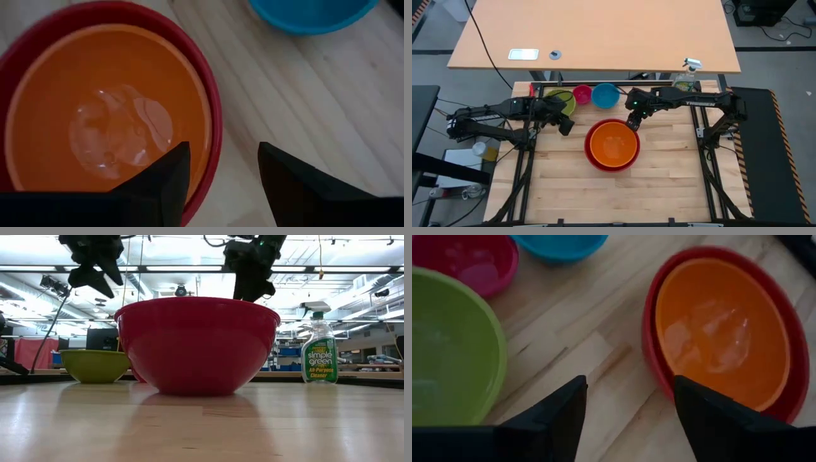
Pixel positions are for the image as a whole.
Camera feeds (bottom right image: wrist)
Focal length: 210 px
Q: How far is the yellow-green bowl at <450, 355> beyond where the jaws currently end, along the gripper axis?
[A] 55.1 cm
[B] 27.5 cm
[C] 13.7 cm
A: [C] 13.7 cm
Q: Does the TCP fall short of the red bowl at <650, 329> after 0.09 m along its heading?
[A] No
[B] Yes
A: [B] Yes
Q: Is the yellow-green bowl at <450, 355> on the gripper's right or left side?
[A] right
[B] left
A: [B] left
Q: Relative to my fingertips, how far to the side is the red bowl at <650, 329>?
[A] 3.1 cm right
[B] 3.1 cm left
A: [A] 3.1 cm right
